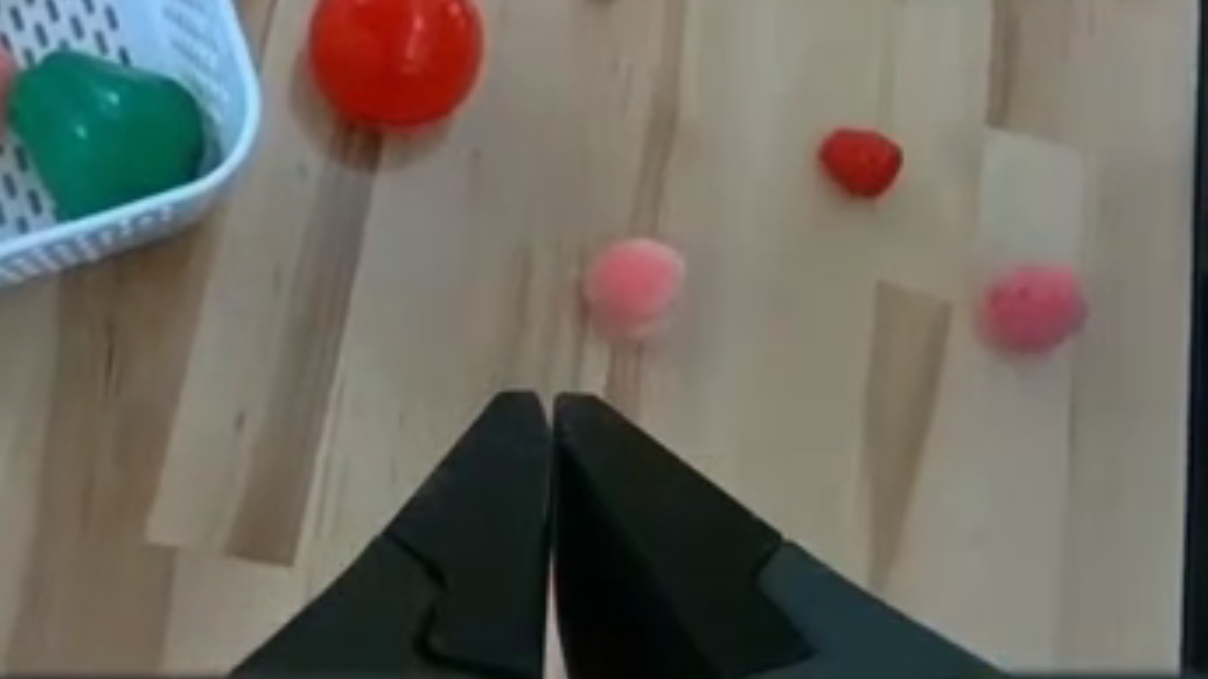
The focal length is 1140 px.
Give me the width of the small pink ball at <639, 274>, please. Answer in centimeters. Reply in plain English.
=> Edge to edge, the small pink ball at <639, 274> spans 3.1 cm.
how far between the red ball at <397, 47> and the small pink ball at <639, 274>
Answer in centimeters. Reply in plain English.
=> A straight line from the red ball at <397, 47> to the small pink ball at <639, 274> would be 10.4 cm long.
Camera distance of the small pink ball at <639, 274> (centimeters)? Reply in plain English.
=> Looking through the camera, the small pink ball at <639, 274> is about 36.0 cm away.
